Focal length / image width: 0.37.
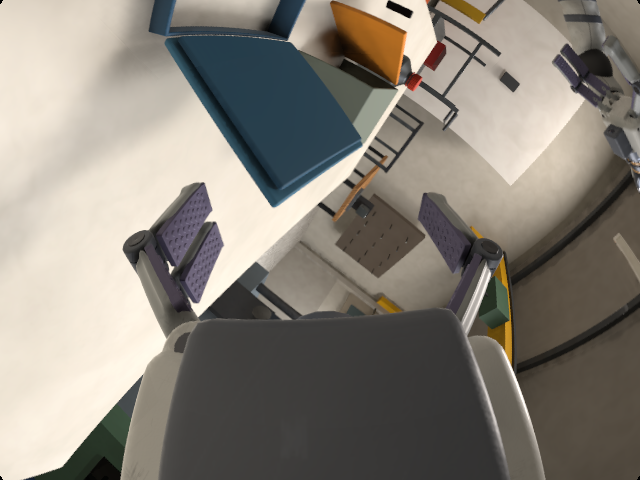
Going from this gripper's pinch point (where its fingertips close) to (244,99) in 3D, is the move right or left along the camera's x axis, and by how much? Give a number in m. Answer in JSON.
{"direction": "left", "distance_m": 0.043}

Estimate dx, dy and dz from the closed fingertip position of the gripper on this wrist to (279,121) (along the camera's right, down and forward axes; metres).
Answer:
(-0.024, -0.057, 0.005)

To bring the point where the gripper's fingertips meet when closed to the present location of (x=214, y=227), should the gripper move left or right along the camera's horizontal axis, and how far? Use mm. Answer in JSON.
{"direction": "left", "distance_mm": 60}

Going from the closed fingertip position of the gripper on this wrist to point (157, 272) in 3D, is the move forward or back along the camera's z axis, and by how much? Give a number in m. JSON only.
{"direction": "back", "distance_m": 0.068}

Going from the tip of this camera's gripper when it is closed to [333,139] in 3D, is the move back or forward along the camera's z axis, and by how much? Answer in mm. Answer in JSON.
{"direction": "forward", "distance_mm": 43}

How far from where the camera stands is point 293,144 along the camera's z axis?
0.14 m

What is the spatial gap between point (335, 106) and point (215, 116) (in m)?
0.12

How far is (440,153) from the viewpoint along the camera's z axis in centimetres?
450.5

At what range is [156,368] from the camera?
0.04 metres

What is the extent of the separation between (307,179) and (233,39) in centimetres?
12.6

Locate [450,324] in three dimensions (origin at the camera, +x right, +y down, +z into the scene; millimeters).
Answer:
(14, 9, 22)

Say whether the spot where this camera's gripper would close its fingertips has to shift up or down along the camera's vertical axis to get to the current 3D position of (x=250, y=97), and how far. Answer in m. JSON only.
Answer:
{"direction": "up", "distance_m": 0.070}

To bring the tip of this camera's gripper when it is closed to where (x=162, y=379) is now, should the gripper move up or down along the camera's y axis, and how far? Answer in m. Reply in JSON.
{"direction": "down", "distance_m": 0.045}

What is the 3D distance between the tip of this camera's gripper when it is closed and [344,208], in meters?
3.26

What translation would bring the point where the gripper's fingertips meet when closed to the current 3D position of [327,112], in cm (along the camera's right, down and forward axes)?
(0.8, -9.0, 5.0)

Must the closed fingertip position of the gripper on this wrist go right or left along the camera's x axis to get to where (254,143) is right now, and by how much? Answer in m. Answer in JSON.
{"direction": "left", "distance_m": 0.034}

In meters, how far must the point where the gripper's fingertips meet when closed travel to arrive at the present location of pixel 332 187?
1.17

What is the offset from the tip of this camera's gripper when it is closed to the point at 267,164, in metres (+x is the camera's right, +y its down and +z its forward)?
(-0.027, -0.023, -0.010)

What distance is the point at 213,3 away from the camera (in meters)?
0.11
